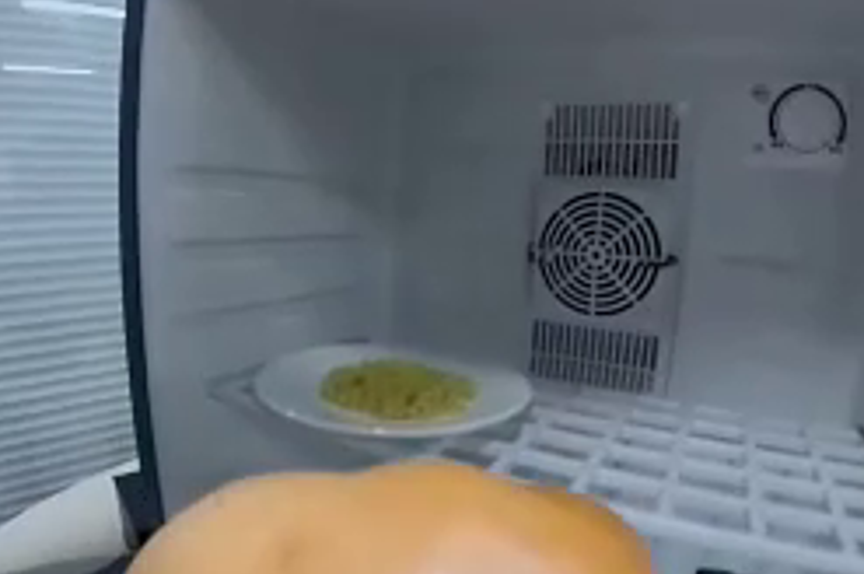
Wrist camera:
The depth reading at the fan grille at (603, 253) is 326 mm.
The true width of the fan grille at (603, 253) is 81 mm.
